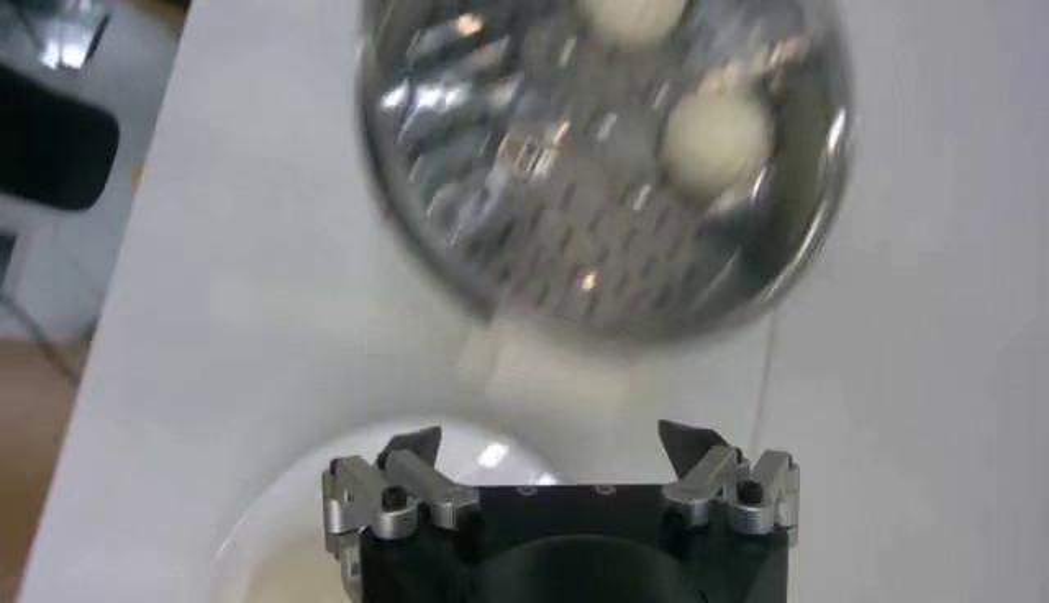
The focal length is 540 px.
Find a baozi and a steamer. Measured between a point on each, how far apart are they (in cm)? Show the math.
Baozi: pixel (715, 141), depth ≈ 35.2 cm
Steamer: pixel (492, 230), depth ≈ 33.3 cm
Gap in the image plane ≈ 15.7 cm
Depth gap = 35.2 - 33.3 = 1.9 cm
Distance = sqrt(gap in the image plane^2 + depth gap^2) = sqrt(15.7^2 + 1.9^2) = 15.8 cm
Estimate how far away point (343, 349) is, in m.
0.442
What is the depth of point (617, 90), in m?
0.362
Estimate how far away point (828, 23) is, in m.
0.344
